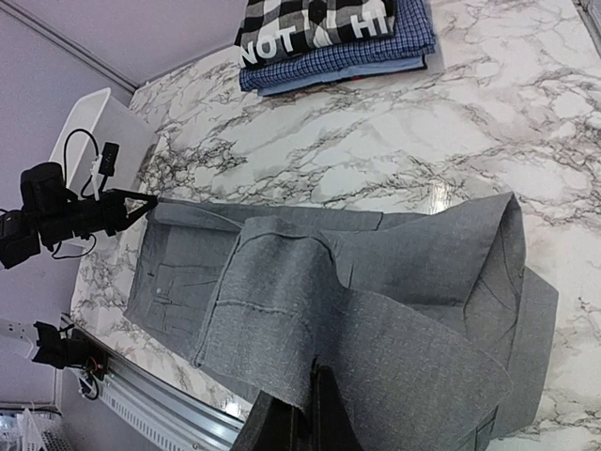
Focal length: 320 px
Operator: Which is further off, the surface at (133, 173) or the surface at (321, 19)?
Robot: the surface at (133, 173)
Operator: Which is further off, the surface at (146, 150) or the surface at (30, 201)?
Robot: the surface at (146, 150)
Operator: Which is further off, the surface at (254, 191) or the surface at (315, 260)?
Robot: the surface at (254, 191)
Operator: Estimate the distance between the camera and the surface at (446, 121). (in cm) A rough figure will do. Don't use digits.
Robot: thirty-six centimetres
